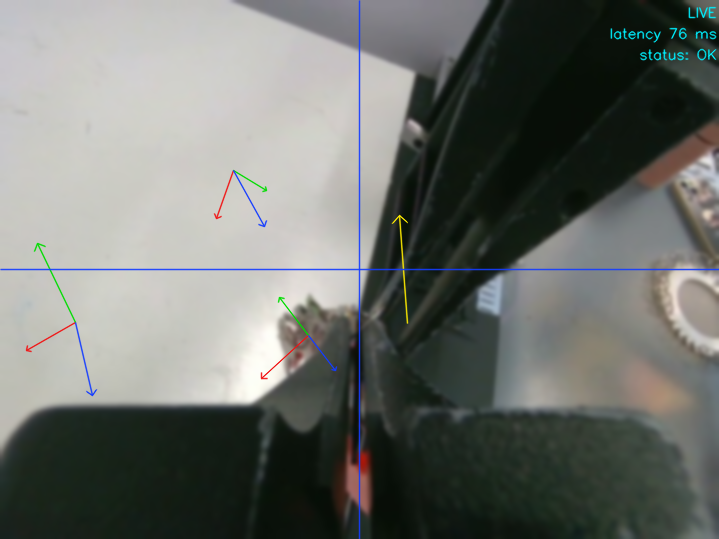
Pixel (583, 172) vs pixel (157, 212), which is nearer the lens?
Pixel (583, 172) is in front.
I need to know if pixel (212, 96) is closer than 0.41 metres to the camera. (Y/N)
N
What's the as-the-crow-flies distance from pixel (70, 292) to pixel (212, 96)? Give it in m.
It comes to 0.283 metres.
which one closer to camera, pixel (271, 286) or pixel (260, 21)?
It's pixel (271, 286).
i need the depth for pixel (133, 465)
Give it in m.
It's 0.031 metres away.
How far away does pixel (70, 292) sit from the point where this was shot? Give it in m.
Maybe 0.410 metres.
